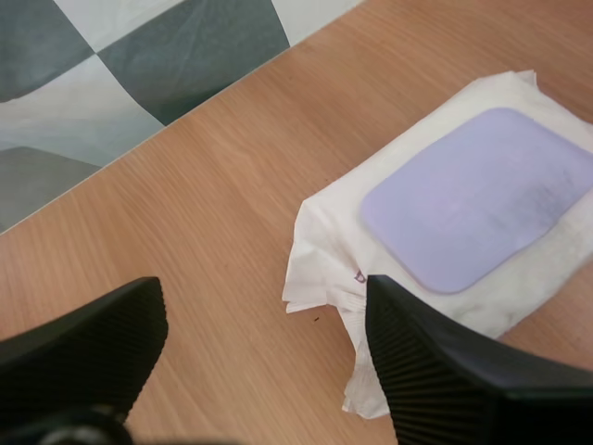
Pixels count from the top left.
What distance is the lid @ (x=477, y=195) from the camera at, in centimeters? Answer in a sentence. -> In camera coordinates, the lid @ (x=477, y=195) has a depth of 17.3 cm.
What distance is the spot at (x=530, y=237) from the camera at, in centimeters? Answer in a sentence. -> In camera coordinates, the spot at (x=530, y=237) has a depth of 16.1 cm.
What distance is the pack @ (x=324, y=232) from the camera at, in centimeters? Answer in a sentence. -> In camera coordinates, the pack @ (x=324, y=232) has a depth of 20.5 cm.
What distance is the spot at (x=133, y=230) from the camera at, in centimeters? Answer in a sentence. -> In camera coordinates, the spot at (x=133, y=230) has a depth of 29.5 cm.
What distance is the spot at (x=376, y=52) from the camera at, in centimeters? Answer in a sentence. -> In camera coordinates, the spot at (x=376, y=52) has a depth of 33.3 cm.
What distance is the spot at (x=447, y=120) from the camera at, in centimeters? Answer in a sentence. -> In camera coordinates, the spot at (x=447, y=120) has a depth of 20.9 cm.
